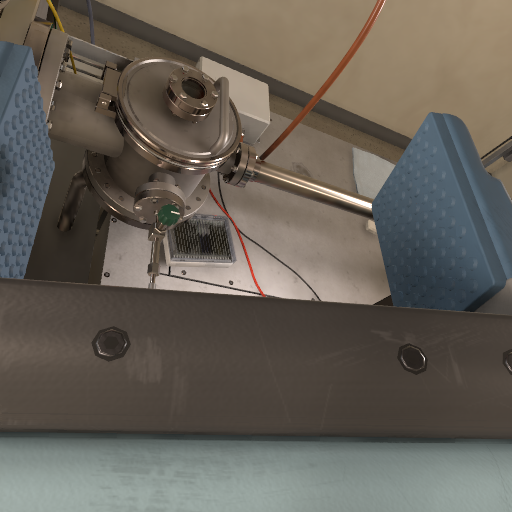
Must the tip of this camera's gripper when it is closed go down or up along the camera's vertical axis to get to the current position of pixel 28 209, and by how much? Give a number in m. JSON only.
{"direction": "down", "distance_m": 0.020}

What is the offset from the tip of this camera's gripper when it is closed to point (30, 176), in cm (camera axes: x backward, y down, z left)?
(1.9, 1.3, 4.6)

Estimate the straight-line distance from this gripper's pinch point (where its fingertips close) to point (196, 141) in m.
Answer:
0.538

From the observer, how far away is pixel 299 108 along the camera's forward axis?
9.289 ft

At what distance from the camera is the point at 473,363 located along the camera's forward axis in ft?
0.237

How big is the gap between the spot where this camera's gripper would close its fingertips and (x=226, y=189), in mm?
875

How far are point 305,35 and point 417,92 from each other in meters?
0.794

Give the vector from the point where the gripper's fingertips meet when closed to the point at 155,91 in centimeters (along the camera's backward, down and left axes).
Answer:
(-52.2, -19.4, 13.2)

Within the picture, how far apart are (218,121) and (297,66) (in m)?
2.116

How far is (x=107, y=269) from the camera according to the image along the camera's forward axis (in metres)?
0.785

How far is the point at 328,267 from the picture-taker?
1038 millimetres

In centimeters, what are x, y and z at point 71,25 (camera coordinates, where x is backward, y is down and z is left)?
(-223.7, -108.8, 87.1)

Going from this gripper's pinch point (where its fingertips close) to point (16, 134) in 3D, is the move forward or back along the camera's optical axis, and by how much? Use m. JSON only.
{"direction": "back", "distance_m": 0.030}

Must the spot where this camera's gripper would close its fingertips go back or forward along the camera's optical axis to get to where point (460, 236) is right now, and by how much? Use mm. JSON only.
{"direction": "back", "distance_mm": 24}

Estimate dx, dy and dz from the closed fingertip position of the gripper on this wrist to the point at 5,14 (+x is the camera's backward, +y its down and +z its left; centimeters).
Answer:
(-43.1, -25.3, 28.9)

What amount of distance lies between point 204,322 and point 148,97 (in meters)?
0.629

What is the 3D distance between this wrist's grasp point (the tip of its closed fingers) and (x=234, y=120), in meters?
0.603

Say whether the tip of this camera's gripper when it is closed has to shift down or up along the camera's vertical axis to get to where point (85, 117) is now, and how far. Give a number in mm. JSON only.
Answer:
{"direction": "up", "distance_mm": 152}

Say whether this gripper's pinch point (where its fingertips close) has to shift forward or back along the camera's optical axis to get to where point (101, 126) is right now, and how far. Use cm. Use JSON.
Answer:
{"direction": "forward", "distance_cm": 51.1}

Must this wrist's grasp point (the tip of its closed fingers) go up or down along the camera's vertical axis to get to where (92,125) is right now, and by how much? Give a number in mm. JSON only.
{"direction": "up", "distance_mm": 144}
